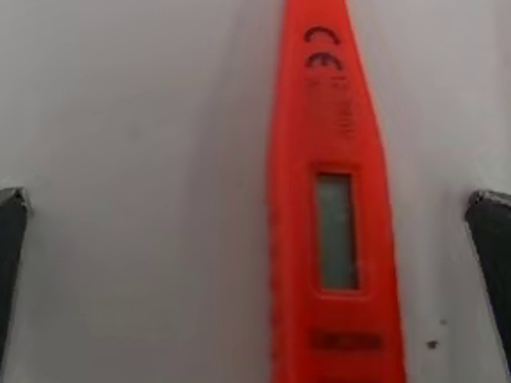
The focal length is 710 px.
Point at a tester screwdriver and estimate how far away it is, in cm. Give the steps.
Location: (334, 247)
Opposite edges: (269, 214), (390, 203)
Size in pixels = sqrt((390 - 269)**2 + (214 - 203)**2) = 121 px
Real size ~ 1.7 cm
Depth = focal length * real size / size in pixels = 710 * 1.7 / 121 = 10.0 cm
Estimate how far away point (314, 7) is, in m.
0.11
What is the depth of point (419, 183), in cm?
10.4
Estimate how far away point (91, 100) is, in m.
0.11
